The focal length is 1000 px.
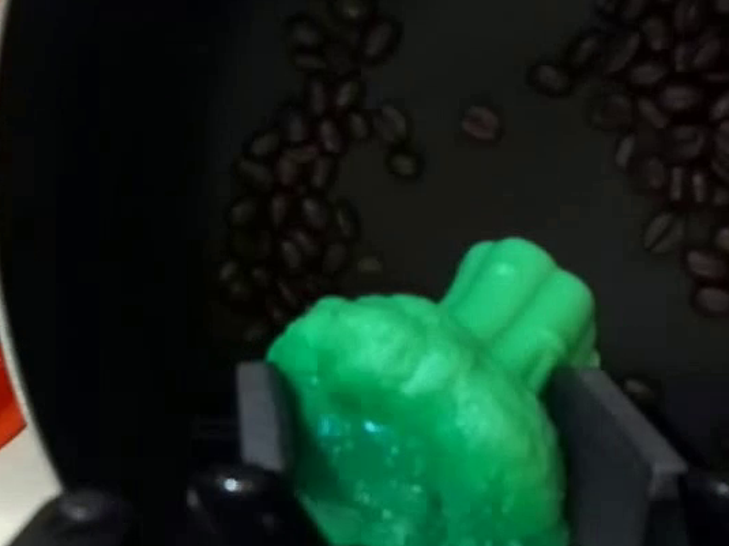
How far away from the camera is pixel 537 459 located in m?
0.153

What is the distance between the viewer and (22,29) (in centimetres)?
20.4

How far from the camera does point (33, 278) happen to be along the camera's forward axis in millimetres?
213

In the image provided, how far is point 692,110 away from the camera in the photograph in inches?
10.18

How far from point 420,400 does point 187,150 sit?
0.142 m

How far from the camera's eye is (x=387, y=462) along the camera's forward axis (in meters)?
0.158

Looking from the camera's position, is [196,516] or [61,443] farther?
[61,443]

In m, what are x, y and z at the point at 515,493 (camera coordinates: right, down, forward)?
(0.022, 0.033, 0.152)

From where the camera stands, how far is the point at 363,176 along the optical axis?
278 mm

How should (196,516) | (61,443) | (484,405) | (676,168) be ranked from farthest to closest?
(676,168)
(61,443)
(484,405)
(196,516)

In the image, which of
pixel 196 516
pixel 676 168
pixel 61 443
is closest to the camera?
pixel 196 516

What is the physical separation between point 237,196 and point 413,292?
56mm

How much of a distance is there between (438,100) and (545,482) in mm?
141

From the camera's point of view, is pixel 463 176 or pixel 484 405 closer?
pixel 484 405

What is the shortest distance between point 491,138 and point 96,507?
180 mm

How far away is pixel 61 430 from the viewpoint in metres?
0.207

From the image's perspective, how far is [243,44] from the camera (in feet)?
0.898

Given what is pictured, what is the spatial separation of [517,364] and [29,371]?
10.3 cm

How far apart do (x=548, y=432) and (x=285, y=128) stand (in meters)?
0.146

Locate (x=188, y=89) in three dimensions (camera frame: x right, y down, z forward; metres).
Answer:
(-0.047, -0.049, 0.267)

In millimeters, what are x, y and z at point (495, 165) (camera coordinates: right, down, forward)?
(34, -28, 272)

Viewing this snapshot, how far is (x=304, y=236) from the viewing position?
281mm

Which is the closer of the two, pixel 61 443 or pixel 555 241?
pixel 61 443
